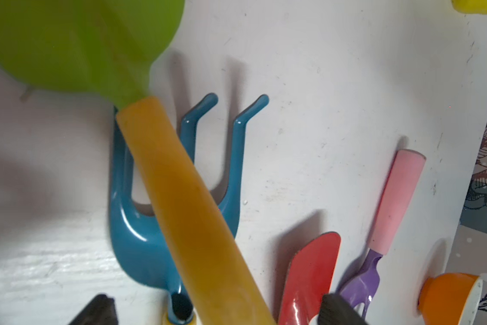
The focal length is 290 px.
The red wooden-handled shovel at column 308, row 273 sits 0.150 meters from the gripper's fingertips.
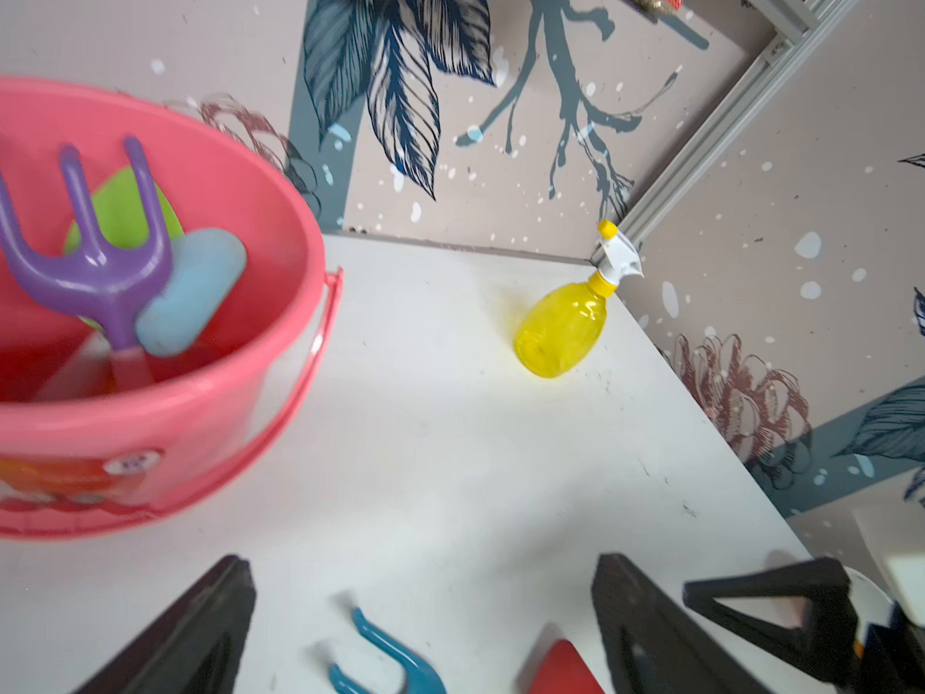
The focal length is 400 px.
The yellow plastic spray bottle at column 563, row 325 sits 0.419 meters from the gripper's fingertips.
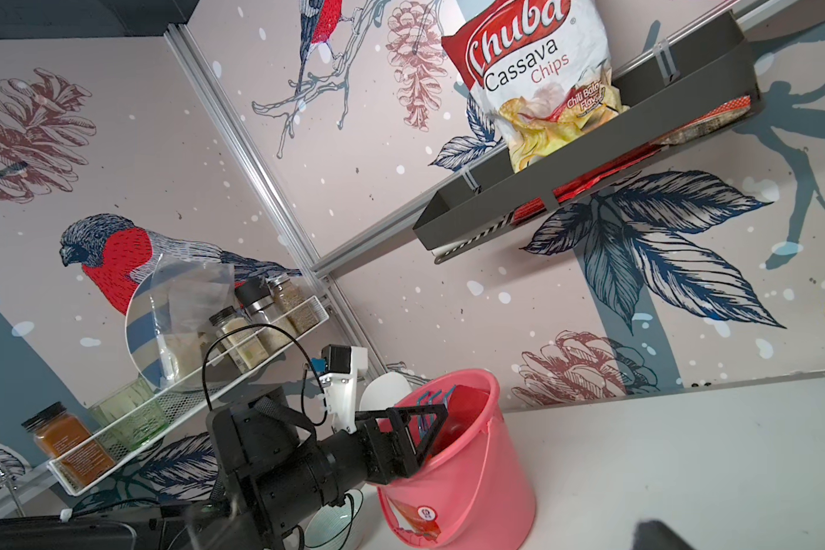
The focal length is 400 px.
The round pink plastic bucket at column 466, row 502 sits 0.385 meters from the gripper's fingertips.
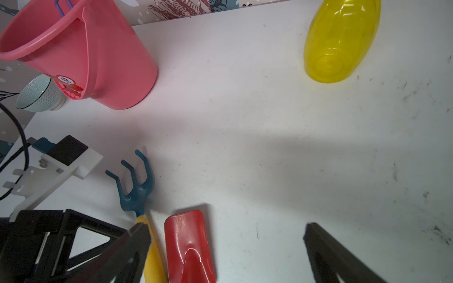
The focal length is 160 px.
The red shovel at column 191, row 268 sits 0.177 meters from the gripper's fingertips.
